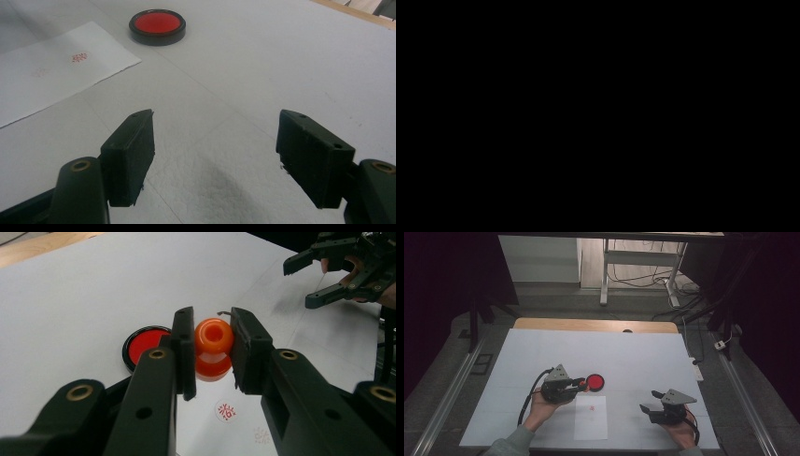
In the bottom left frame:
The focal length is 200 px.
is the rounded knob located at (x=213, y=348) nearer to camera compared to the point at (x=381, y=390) No.
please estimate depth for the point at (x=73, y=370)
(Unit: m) 0.205
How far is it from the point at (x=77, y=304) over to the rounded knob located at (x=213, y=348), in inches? 9.3
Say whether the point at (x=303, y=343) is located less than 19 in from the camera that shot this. Yes.
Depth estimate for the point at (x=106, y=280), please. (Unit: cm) 30.0
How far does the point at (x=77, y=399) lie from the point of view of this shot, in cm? 5.8
